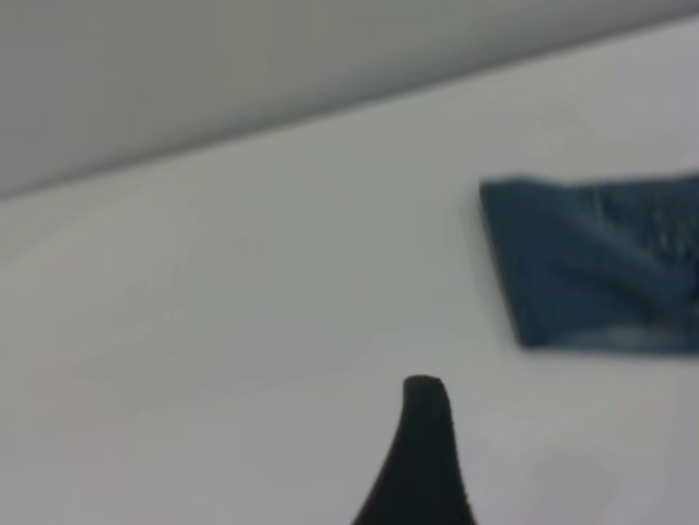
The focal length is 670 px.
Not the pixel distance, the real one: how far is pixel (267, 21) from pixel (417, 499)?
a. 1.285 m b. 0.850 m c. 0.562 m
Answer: c
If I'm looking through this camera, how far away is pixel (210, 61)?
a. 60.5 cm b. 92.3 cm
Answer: a
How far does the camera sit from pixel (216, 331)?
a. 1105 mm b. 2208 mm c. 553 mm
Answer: c
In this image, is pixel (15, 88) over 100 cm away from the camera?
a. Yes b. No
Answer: b
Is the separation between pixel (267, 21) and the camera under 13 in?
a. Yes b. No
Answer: b
